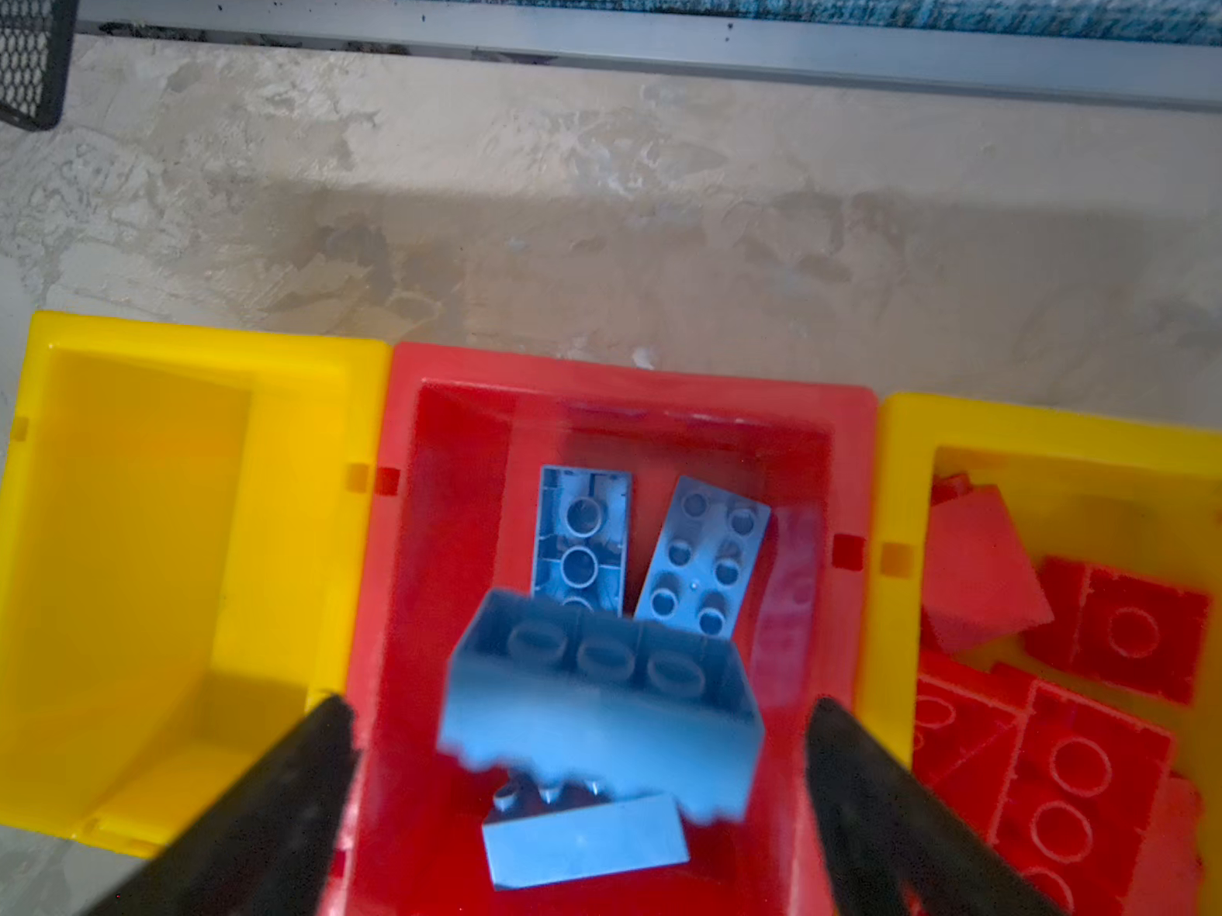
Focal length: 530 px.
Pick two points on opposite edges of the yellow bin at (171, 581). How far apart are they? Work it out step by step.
Actual span ≈ 17.6 cm
Edge pixels: (126, 851), (214, 331)
Apparent span = sqrt((214 - 126)^2 + (851 - 331)^2) = 527 px
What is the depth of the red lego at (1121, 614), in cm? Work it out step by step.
Actual span ≈ 3.0 cm
Edge pixels: (1103, 682), (1132, 575)
Apparent span = sqrt((1132 - 1103)^2 + (682 - 575)^2) = 111 px
Depth = focal length * actual span / apparent span = 530 * 3.0 / 111 = 14.3 cm
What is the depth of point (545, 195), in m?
0.22
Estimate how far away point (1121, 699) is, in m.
0.15
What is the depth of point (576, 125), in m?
0.22
